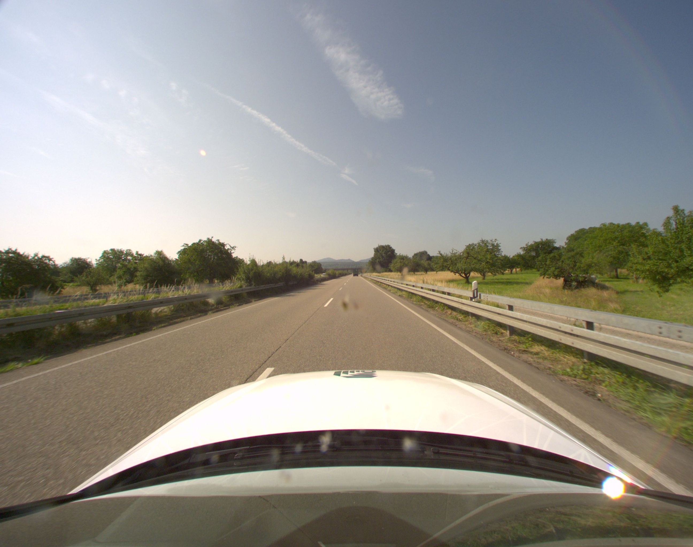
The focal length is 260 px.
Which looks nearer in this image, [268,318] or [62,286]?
[268,318]

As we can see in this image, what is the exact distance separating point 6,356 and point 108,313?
218cm

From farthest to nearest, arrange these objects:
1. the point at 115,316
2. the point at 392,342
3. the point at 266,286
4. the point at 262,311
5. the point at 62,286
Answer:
1. the point at 62,286
2. the point at 266,286
3. the point at 262,311
4. the point at 115,316
5. the point at 392,342

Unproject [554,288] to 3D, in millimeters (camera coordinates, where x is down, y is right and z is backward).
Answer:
(1560, 19122, -24395)

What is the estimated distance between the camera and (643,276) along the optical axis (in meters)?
12.6

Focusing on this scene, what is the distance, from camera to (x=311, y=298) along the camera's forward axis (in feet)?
52.8

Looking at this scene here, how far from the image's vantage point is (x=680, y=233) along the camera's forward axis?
38.0ft

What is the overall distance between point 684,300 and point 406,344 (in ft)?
83.4

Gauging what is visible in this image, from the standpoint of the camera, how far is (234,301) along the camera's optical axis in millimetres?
15124

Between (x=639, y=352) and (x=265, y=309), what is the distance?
10.9m

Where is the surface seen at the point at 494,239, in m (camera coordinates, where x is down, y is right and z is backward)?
(-9.66, 42.69, -77.48)

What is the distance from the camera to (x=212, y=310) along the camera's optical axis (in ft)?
38.7

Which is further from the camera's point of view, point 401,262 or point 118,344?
point 401,262

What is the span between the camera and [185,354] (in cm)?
505

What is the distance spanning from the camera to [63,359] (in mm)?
4856

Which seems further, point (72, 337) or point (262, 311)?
point (262, 311)

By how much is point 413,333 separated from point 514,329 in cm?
229

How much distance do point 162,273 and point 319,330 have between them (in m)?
50.6

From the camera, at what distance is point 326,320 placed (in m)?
8.32

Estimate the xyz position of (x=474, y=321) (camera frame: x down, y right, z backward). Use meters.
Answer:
(1.43, 3.63, -7.65)

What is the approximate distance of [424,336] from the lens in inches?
244

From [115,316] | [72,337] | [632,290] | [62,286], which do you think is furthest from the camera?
[62,286]

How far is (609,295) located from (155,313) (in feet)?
88.5
